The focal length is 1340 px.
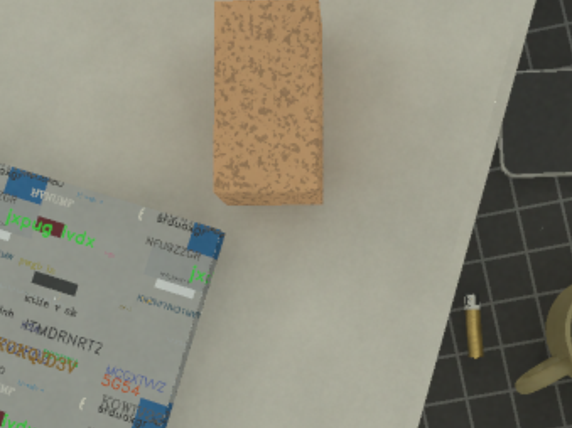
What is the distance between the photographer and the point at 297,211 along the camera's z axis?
453 millimetres

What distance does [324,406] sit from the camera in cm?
44.7

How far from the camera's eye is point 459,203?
0.45 metres

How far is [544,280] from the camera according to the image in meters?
0.96

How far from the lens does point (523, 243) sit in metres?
0.97

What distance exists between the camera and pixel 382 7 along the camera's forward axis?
45.8 cm

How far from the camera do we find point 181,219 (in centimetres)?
44.0
